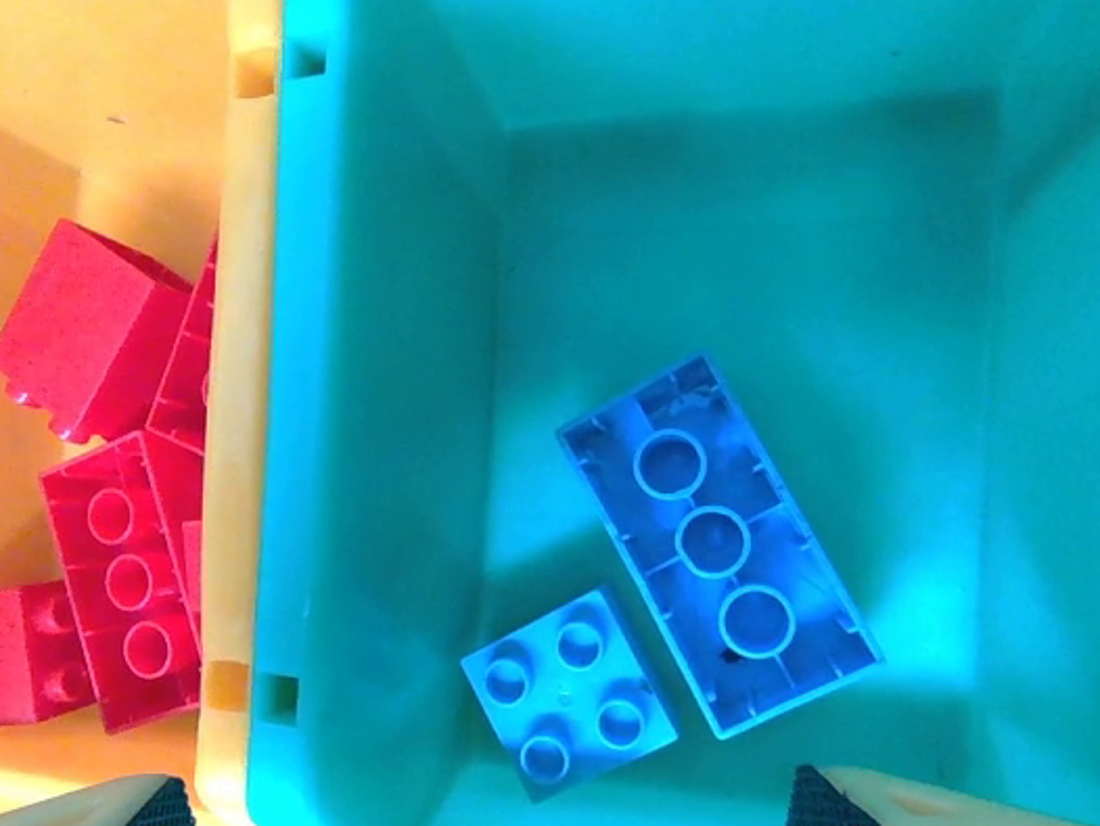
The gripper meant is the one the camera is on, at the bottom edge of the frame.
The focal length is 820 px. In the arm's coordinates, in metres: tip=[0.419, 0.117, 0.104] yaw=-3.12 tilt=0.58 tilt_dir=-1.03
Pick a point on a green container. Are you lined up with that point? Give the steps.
Green container: pixel (371, 415)
Where the gripper would land: (595, 702)
Offset right in the picture ≈ -0.025 m
Offset up in the picture ≈ 0.051 m
Picture right, in the arm's axes = (cos(yaw), sin(yaw)) = (cos(-3.12), sin(-3.12)) = (-1.000, -0.022)
Picture up, in the arm's axes = (-sin(yaw), cos(yaw)) = (0.022, -1.000)
Move = offset right × picture right + offset up × picture up = -0.025 × (-1.000, -0.022) + 0.051 × (0.022, -1.000) = (0.026, -0.050) m
Goal = tip + move = (0.419, 0.117) + (0.026, -0.050) = (0.445, 0.067) m
Distance to move = √(0.026² + (-0.050)²) = 0.056 m
Lined up (within 0.02 m)? 0.056 ≥ 0.02, so no
